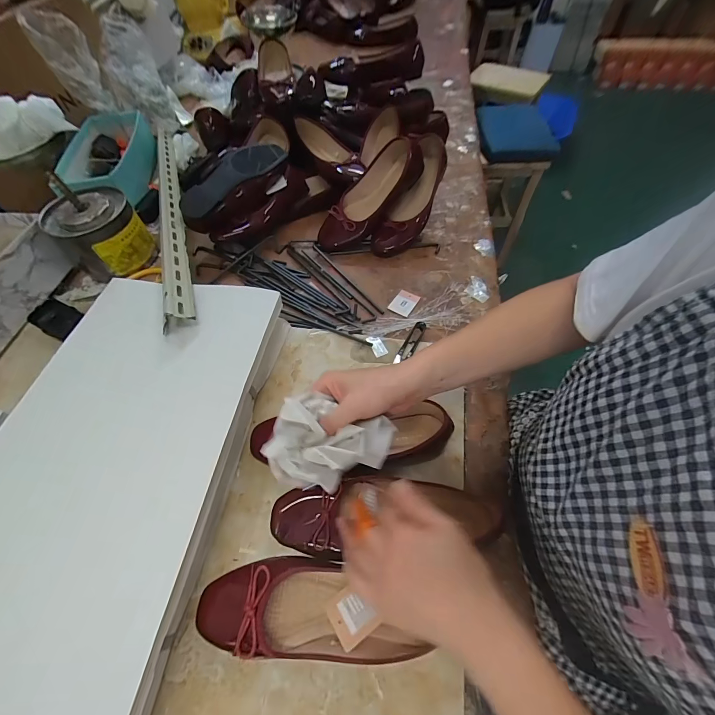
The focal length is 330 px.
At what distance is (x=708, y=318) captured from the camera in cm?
18.8

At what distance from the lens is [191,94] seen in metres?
0.96

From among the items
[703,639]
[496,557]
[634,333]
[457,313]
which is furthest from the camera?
[457,313]

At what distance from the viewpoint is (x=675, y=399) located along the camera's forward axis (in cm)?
19.4

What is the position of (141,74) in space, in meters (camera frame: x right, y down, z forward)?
(-0.510, -0.668, 0.783)

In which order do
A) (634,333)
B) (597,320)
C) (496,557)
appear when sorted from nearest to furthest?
(634,333), (597,320), (496,557)

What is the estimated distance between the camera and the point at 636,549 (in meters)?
0.19

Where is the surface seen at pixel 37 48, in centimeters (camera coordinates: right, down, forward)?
(-59.6, -57.5, 61.8)

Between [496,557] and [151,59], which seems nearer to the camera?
[496,557]

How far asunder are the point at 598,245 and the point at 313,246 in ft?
5.13

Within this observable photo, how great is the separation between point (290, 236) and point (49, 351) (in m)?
0.45

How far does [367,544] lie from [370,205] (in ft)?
1.92

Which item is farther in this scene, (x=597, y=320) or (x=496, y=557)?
(x=496, y=557)

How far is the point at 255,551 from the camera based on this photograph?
372 millimetres

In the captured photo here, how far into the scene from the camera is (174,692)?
31.7cm

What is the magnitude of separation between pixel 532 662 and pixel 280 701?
0.24m

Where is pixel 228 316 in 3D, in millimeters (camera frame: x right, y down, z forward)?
(-177, -57, 458)

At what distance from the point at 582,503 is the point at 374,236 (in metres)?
0.56

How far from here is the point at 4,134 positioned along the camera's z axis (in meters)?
0.44

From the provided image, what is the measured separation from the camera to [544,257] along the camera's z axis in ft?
5.27

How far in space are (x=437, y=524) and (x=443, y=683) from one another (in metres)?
0.17

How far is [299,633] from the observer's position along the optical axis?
1.067ft

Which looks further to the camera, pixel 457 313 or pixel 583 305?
pixel 457 313
